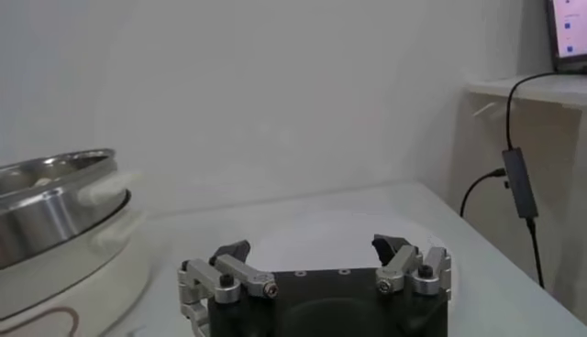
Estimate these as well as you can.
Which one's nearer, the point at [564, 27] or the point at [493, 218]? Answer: The point at [564, 27].
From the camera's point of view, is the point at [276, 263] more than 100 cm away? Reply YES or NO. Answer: NO.
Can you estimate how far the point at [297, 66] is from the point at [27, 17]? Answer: 56 cm.
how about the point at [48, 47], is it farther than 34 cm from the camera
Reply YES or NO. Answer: YES.
